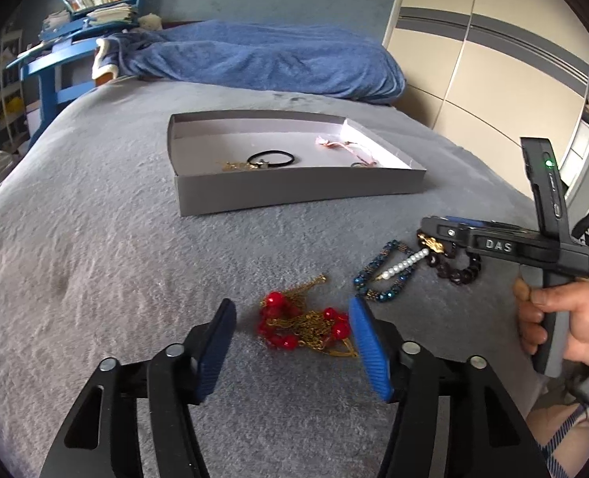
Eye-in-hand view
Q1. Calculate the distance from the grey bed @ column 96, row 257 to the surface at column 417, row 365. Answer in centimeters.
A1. About 19.0 centimeters.

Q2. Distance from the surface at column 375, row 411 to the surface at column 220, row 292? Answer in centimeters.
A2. About 10.8 centimeters.

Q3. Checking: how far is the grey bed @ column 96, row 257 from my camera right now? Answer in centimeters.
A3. About 12.7 centimeters.

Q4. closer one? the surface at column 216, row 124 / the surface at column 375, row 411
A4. The surface at column 375, row 411.

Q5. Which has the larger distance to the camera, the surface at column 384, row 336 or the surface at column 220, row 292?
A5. The surface at column 220, row 292.

